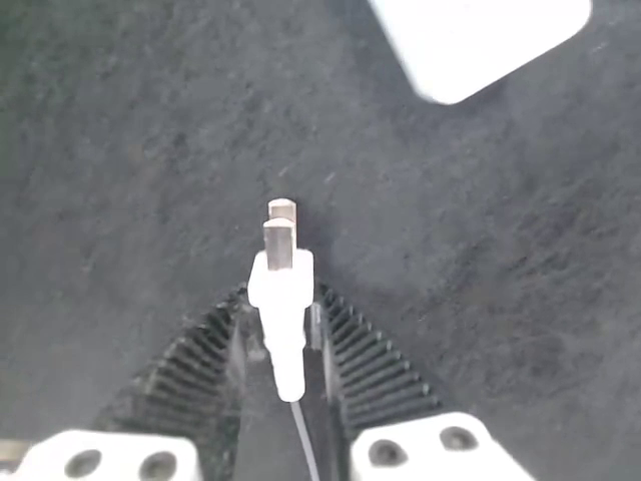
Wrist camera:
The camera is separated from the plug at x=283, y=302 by 4.3 inches.
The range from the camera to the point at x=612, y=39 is 4.0 inches.
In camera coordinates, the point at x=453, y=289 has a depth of 4.9 inches.
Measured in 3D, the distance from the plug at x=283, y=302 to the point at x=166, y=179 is 1.6 inches.
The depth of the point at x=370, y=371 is 3.6 inches.
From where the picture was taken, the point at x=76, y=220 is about 4.4 inches away.
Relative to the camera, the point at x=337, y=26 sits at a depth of 3.9 inches.
